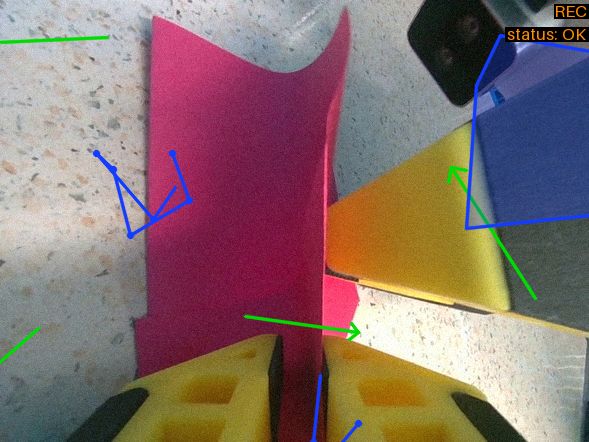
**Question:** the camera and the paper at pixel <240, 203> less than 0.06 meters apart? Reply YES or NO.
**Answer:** NO

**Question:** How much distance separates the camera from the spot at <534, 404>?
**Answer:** The camera is 0.282 meters from the spot at <534, 404>.

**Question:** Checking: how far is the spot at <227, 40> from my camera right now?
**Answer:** Estimated at 0.151 meters.

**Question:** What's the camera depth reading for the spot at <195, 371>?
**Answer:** Roughly 0.070 meters.

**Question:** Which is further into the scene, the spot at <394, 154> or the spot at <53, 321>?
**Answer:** I'd go with the spot at <394, 154>.

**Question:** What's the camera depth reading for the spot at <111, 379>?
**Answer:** It's about 0.086 meters away.

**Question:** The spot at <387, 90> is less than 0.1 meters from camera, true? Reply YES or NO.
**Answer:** NO

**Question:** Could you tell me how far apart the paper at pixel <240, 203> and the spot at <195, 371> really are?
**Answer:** That's roughly 0.068 meters.

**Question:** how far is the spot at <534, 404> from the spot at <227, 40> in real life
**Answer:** Just about 0.339 meters.

